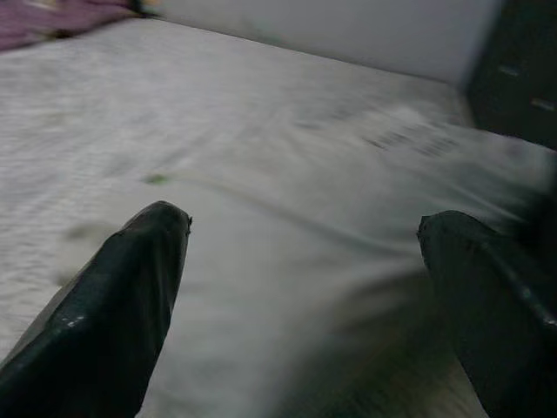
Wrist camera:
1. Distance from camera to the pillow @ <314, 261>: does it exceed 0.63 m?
No
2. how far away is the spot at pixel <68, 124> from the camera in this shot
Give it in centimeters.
Around 69 cm
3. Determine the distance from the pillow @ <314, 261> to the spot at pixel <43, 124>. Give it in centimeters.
Around 66 cm
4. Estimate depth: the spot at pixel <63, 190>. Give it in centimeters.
Around 53 cm
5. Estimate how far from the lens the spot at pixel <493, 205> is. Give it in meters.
Around 0.41 m
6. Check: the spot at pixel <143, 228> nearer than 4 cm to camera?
No
